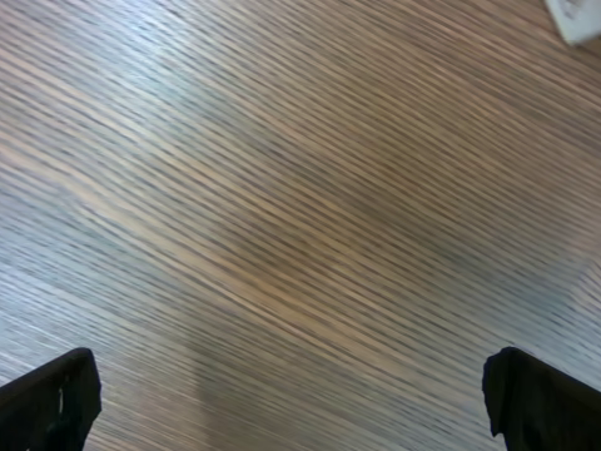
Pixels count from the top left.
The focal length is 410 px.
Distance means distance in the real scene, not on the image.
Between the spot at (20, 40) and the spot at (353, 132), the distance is 11 centimeters.
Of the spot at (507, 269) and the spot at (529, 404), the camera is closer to the spot at (529, 404).
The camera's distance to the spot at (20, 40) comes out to 13 centimeters.
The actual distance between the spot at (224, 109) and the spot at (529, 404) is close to 11 centimeters.
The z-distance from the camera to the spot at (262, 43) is 13 centimeters.
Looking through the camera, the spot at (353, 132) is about 13 centimeters away.
